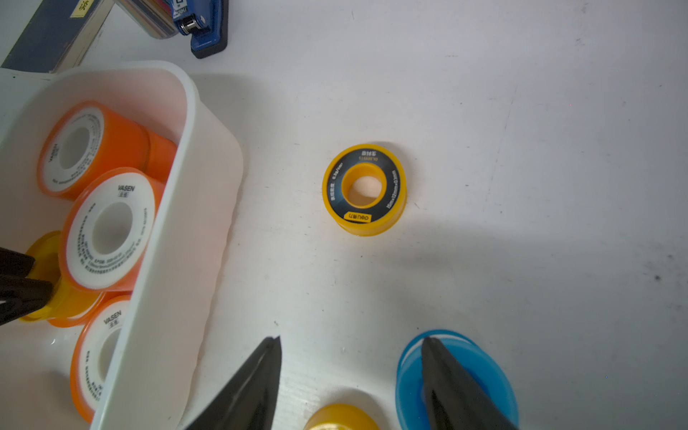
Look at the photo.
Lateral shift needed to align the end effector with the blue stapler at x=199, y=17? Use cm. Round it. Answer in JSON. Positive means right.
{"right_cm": -14}
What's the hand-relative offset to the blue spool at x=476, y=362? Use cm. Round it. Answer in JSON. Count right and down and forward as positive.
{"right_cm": 6, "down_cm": 2, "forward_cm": 1}
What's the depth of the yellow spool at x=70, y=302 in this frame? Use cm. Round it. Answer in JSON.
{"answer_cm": 16}
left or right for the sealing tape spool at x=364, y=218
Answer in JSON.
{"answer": "right"}
